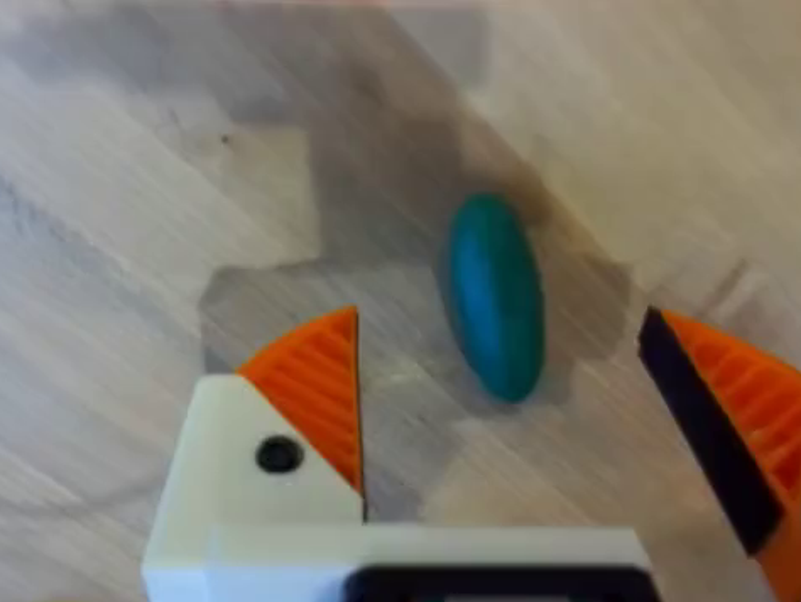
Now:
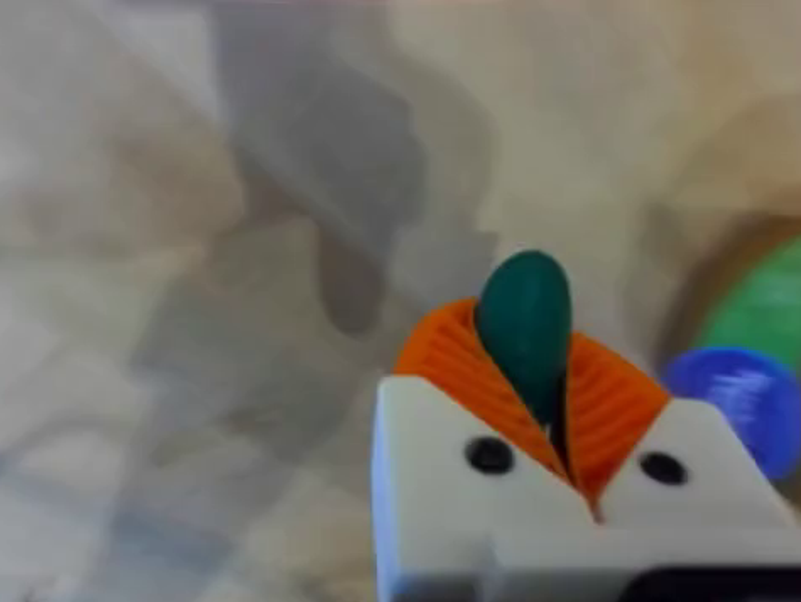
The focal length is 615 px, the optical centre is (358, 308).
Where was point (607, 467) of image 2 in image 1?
on the gripper
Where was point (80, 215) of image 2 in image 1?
[323, 137]
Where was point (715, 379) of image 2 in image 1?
out of view
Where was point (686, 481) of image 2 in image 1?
on the gripper
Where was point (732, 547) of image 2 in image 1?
on the gripper
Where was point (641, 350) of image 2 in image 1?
out of view
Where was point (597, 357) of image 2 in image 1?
on the gripper
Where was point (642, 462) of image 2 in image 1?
on the gripper
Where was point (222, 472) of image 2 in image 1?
[404, 415]
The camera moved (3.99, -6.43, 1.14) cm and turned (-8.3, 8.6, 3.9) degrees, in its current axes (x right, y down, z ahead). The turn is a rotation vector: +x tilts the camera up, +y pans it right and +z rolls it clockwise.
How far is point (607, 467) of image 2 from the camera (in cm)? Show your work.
In image 1: it moves with the camera, so can't triangulate
Depth by eye ≈ 11.7 cm
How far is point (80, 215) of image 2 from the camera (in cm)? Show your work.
In image 1: (323, 137)
Lens distortion: small
Corrected for the turn = (323, 137) rotated by (8.3, -8.6, -3.9) degrees = (209, 37)
Disparity in y = 37 - 215 = -178 px
Pixels from centre = 37 - 308 = -271 px
Depth = (focal length * move down - pixels from centre * move ahead) / disparity = (615 * (-6.43) - (-271) * 1.14) / (-178) = (-3954.45 - (-308.94)) / (-178) = -3645.51 / (-178) = 20.5 cm
